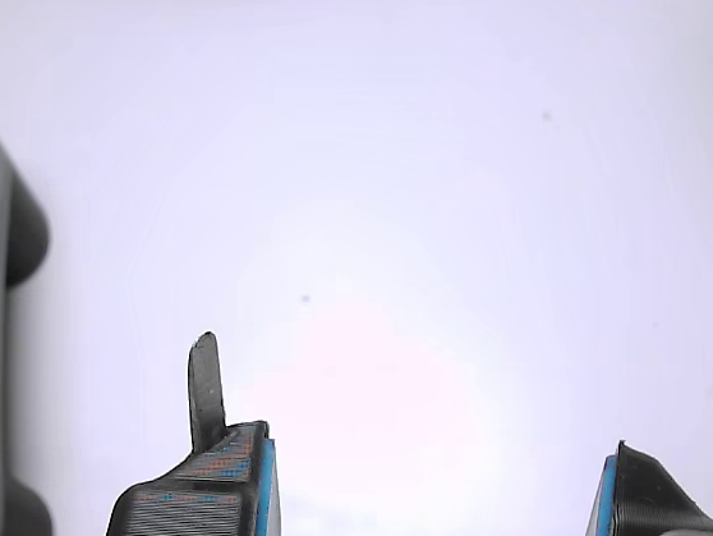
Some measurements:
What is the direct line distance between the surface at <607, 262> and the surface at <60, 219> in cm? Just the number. 21.0
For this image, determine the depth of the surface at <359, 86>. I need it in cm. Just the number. 35.1
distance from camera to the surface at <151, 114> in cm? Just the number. 35.1
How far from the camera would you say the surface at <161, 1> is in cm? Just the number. 38.1
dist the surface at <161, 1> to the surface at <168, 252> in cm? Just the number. 13.3
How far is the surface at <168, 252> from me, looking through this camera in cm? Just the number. 32.1
